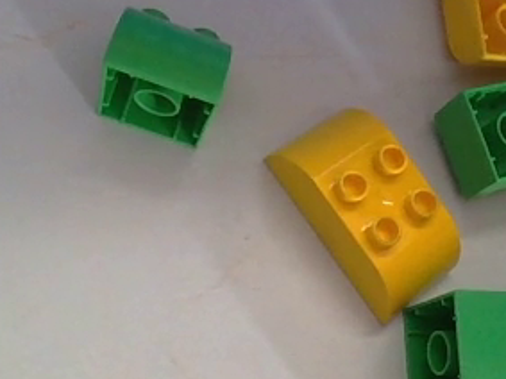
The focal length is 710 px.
### In the camera image, which way does the gripper travel when it goes straight from the green lego located at (167, 68) over to the yellow brick located at (349, 176): left or right?
right

### Tapping the green lego located at (167, 68) on its left side as the camera sees it: will that move the green lego located at (167, 68) away from the yellow brick located at (349, 176)?
no

